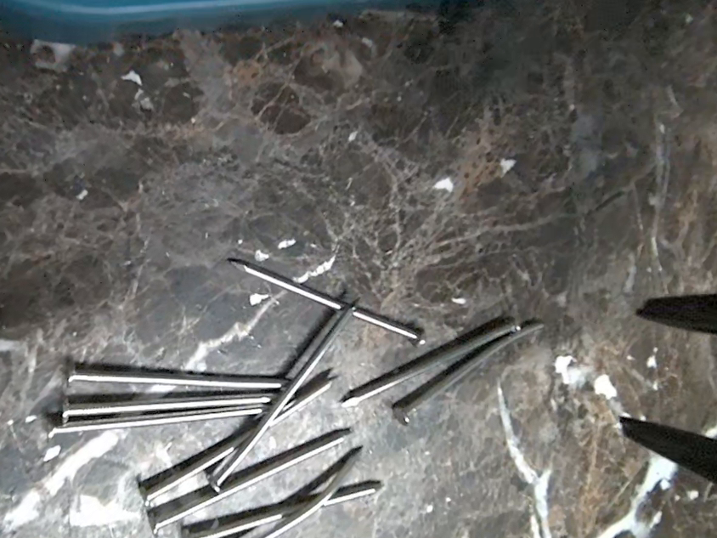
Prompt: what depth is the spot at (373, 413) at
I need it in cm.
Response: Approximately 20.8 cm.

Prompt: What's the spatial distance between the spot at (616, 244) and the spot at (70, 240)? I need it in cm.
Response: Approximately 21.6 cm.

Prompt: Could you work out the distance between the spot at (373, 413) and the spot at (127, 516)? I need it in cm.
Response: Approximately 8.9 cm.

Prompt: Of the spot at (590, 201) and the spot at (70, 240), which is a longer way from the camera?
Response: The spot at (590, 201).

